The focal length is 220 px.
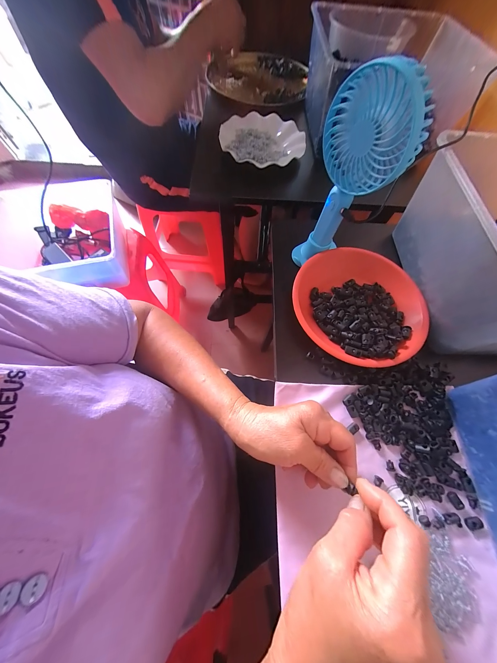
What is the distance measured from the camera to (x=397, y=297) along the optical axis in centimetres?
34.8

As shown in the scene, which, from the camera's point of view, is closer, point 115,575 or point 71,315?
point 115,575

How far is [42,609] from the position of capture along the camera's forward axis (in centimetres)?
12.9

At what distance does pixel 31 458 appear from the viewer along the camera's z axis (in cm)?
14.2

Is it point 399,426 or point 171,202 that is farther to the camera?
point 171,202

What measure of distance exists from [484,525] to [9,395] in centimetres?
45.8

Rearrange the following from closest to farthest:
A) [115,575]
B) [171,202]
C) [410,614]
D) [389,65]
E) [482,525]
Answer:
[410,614] → [115,575] → [389,65] → [482,525] → [171,202]

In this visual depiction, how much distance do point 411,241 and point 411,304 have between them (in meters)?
0.107

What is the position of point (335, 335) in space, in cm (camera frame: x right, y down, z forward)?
(12.5, 0.6, 31.1)

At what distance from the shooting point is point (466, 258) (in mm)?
256

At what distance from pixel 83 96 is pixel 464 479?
3.144 feet

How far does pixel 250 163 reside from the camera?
44.5 centimetres

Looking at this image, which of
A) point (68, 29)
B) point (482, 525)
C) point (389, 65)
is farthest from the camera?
point (68, 29)

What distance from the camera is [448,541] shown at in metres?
0.232

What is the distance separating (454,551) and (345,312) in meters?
0.287

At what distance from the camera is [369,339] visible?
0.296 m

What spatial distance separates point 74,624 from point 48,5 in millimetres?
782

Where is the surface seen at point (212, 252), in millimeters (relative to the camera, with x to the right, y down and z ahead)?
(-179, -397, 1083)

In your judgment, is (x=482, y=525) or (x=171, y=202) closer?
(x=482, y=525)

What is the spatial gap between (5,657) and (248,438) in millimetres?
173

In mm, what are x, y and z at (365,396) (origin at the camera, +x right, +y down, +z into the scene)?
(154, 86, 284)

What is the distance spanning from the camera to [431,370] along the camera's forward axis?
30.0 centimetres

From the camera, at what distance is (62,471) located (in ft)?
0.496
